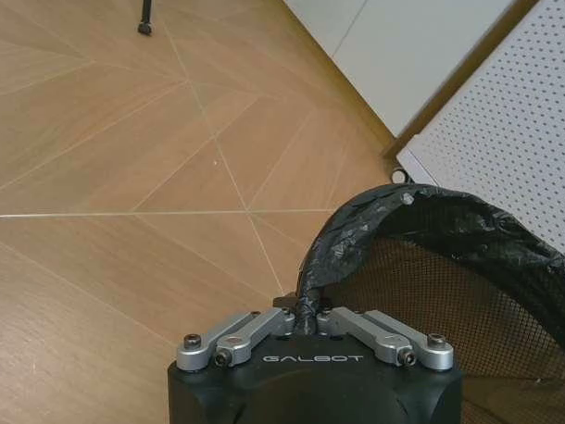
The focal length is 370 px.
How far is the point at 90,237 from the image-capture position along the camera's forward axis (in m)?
0.487

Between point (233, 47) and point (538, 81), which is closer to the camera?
point (538, 81)

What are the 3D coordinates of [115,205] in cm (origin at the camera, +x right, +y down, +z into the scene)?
(-24.8, -0.9, 53.9)

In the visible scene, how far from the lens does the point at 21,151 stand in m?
0.527

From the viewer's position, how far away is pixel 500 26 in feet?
2.710

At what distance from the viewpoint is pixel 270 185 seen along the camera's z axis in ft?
2.431

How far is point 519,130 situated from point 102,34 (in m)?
0.927

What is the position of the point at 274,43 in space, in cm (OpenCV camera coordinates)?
(-2.7, -58.0, 126.6)

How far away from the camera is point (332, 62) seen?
1296 millimetres

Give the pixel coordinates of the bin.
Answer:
(430,271)

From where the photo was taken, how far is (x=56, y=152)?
1.815ft

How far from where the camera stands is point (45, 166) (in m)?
0.529

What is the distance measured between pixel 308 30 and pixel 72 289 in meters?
1.197

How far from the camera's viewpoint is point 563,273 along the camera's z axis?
231 millimetres

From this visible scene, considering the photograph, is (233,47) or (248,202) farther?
(233,47)

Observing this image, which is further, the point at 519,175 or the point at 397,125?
the point at 397,125

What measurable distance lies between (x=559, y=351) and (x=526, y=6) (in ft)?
2.782

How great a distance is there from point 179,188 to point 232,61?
556mm
